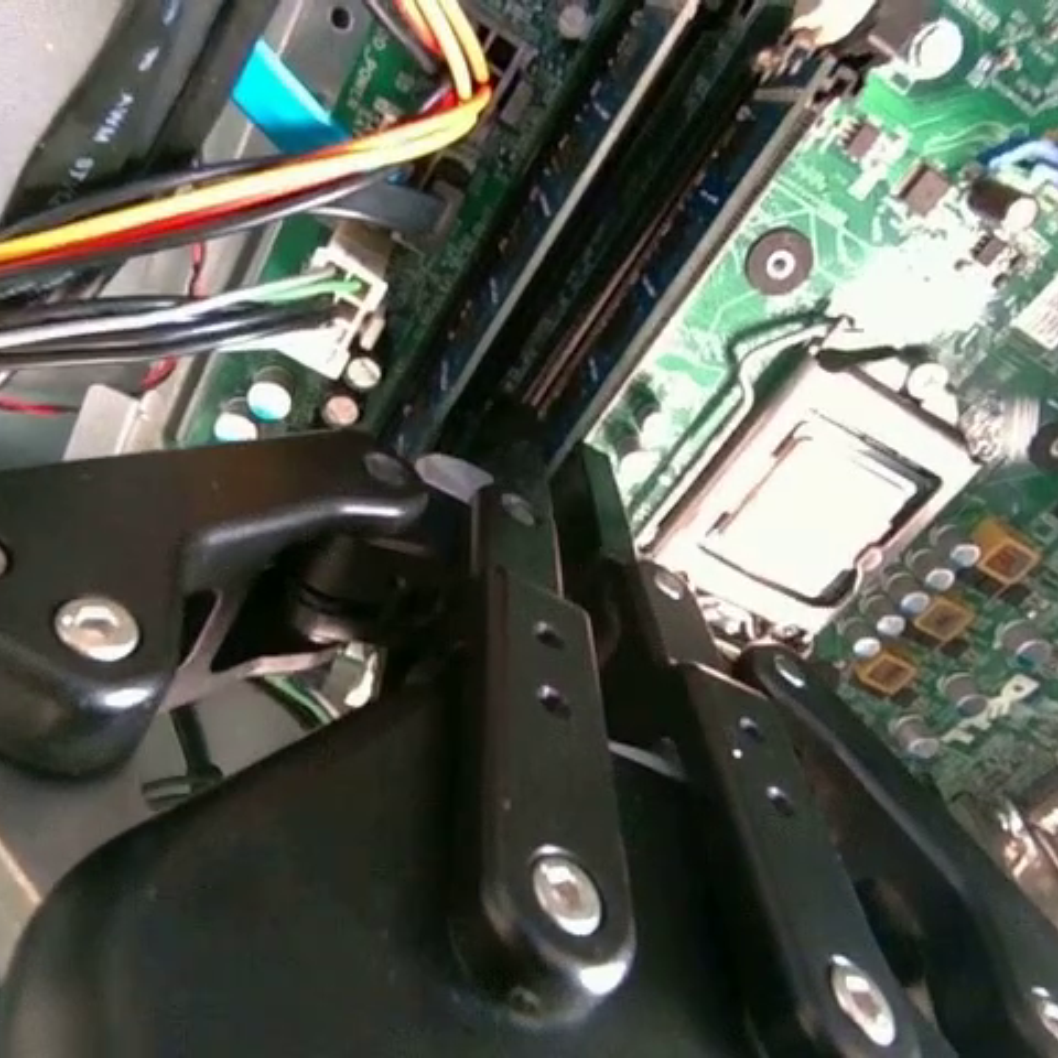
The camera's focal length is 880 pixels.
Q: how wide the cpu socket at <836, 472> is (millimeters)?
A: around 55mm
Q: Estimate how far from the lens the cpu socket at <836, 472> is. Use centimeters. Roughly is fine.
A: around 17cm
